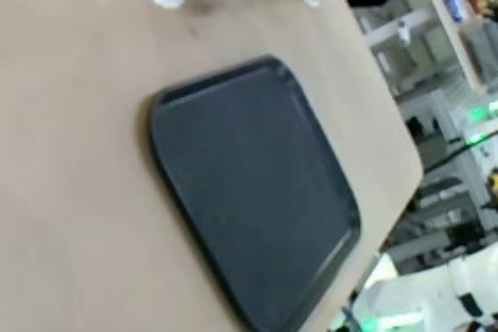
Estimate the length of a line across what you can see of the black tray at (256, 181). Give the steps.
True span ≈ 26.5 cm
Edge pixels: (205, 78), (317, 303)
Span in the image = √((317 - 205)² + (303 - 78)²) = 251 px
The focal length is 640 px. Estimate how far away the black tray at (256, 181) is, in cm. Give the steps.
Distance from the camera = focal length × true span / span in the image = 640 × 26.5 / 251 = 67.6 cm
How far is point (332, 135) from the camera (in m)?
0.90
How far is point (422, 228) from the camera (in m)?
2.99
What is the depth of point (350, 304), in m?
1.11
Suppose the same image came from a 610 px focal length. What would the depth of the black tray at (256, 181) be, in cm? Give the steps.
Distance from the camera = focal length × true span / span in the image = 610 × 26.5 / 251 = 64.4 cm
